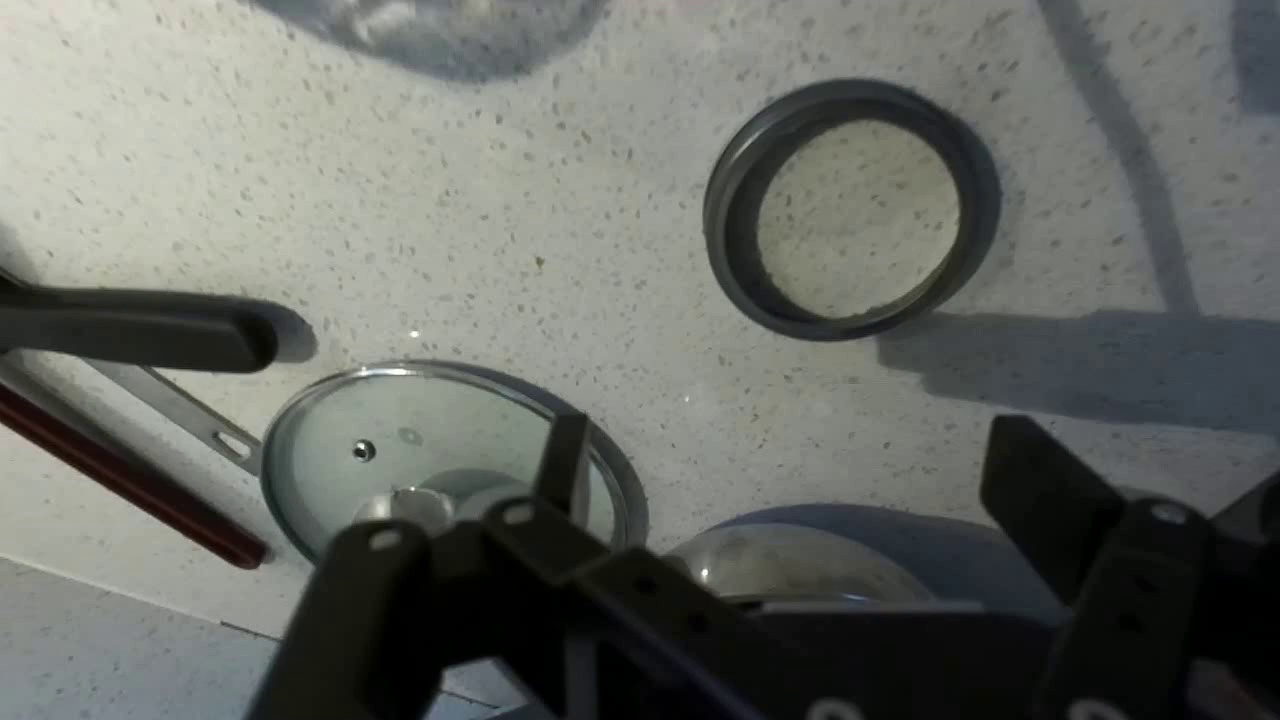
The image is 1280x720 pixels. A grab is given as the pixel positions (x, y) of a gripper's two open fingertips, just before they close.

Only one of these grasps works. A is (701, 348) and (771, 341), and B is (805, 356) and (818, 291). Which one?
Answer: B

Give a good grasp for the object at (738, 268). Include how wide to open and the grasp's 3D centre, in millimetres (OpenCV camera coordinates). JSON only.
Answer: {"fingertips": [[687, 271], [775, 244]], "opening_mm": 33, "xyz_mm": [30, -38, 261]}

